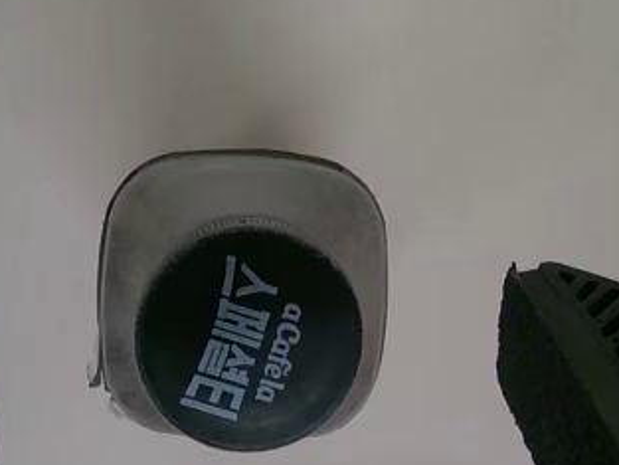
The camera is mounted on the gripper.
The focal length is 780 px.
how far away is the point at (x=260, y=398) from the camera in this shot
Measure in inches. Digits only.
5.2
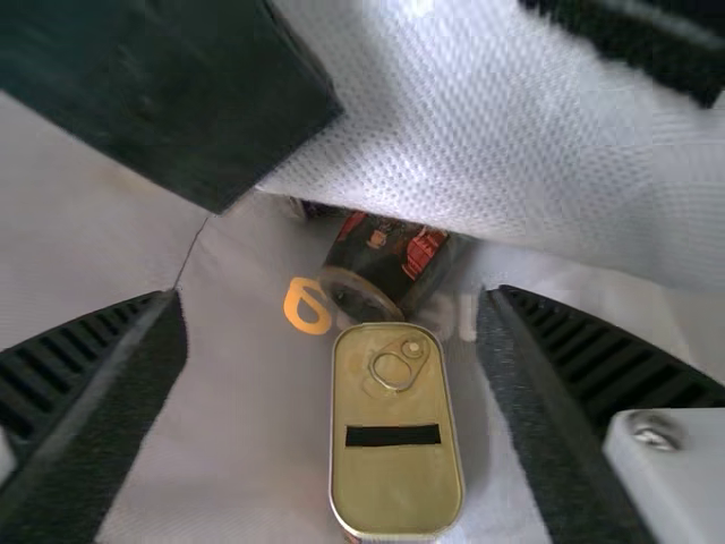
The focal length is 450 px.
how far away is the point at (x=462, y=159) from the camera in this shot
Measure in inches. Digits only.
2.5
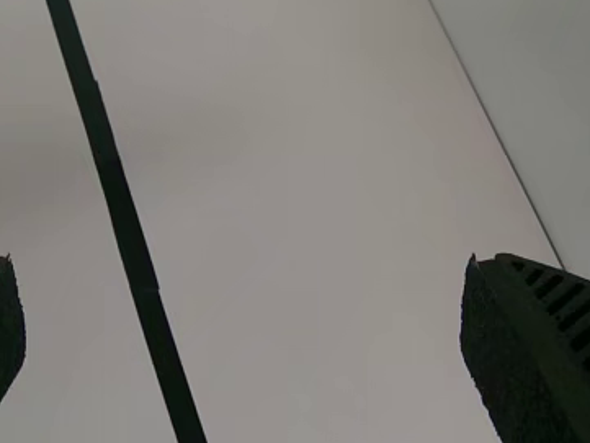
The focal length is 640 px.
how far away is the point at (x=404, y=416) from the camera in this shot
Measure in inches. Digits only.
17.7
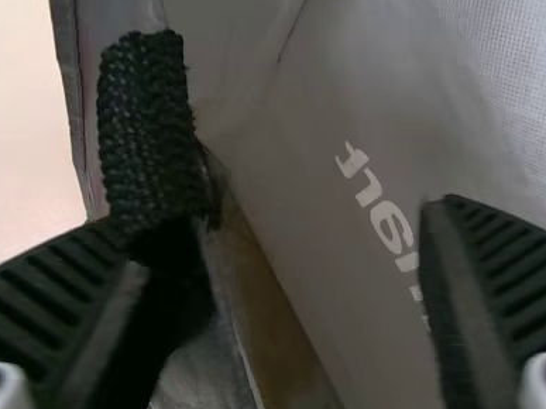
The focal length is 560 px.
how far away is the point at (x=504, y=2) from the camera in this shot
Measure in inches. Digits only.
6.3
